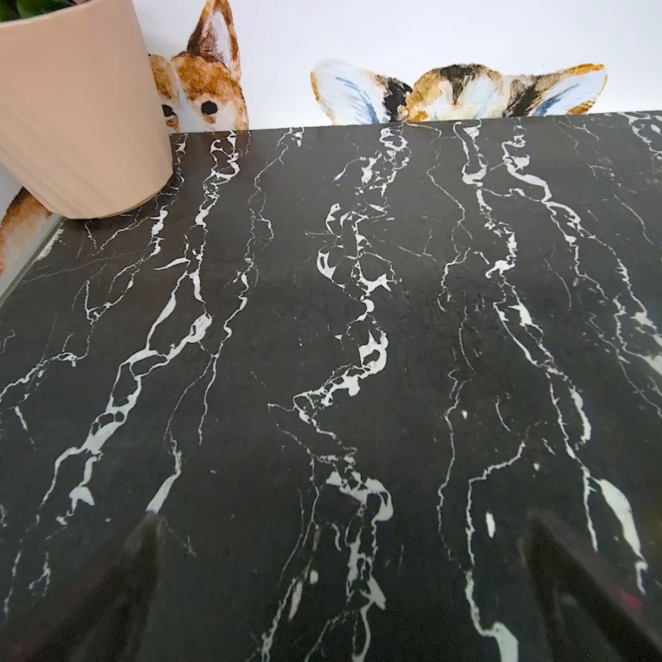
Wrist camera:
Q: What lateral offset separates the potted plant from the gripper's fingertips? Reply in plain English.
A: The arm's lateral step to align the jaws with the potted plant is 18cm left.
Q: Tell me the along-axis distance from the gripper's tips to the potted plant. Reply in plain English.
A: Along where the gripper points, the separation between its tips and the potted plant is 19cm.
